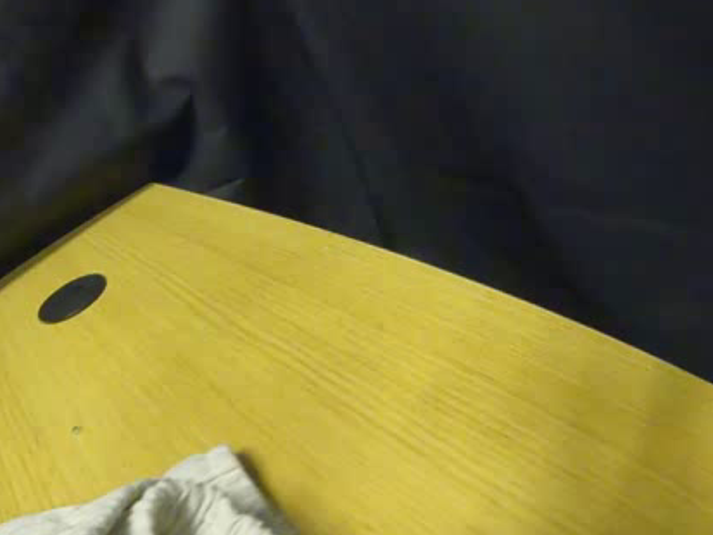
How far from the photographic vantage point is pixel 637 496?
139 mm

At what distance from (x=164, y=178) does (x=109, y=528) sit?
473 mm

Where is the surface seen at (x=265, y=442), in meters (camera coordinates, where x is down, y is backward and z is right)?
(0.072, -0.188, -0.033)

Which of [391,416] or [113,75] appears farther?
[113,75]

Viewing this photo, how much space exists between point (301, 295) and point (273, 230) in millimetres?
91

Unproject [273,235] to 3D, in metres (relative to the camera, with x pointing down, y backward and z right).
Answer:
(-0.024, -0.347, -0.051)

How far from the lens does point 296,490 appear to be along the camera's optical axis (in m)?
0.17

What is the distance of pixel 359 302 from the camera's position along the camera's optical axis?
0.26 metres

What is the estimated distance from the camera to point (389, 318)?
24.6 centimetres

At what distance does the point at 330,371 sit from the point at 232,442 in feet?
0.17

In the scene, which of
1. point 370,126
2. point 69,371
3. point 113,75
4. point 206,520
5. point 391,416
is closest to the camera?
point 206,520

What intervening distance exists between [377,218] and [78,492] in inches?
22.63

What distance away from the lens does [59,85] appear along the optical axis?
0.41 meters

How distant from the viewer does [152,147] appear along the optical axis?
0.52 meters

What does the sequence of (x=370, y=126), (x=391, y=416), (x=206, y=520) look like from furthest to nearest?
(x=370, y=126)
(x=391, y=416)
(x=206, y=520)

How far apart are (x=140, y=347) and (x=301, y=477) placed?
0.459 ft

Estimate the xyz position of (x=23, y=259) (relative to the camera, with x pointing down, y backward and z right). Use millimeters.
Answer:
(-23, -430, -291)

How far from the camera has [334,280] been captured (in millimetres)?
285

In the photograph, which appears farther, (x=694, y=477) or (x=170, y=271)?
(x=170, y=271)

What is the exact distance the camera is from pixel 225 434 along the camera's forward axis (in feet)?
0.64

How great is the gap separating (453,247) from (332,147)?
0.20 metres

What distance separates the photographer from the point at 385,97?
636 mm
